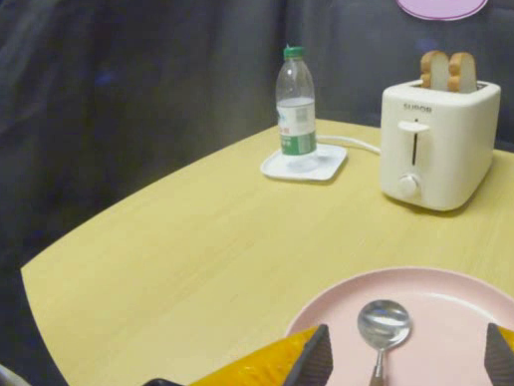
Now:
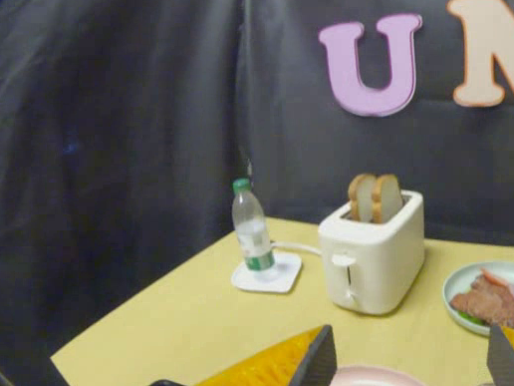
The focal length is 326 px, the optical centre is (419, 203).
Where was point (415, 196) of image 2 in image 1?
[492, 86]
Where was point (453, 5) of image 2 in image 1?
out of view
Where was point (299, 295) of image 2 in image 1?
[340, 187]
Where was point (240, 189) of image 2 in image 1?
[292, 61]
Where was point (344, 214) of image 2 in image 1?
[413, 85]
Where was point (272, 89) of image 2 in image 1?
out of view
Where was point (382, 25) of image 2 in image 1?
out of view
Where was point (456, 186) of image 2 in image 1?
out of view
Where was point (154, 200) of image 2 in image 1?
[184, 102]
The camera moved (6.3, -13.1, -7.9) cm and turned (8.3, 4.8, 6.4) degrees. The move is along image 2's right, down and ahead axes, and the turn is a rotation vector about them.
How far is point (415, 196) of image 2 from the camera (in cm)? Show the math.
In image 1: (492, 86)
Lens distortion: too large to triangulate
Estimated depth ≈ 59.7 cm
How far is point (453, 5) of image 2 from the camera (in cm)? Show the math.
In image 1: out of view, so can't triangulate
Estimated depth ≈ 58.4 cm
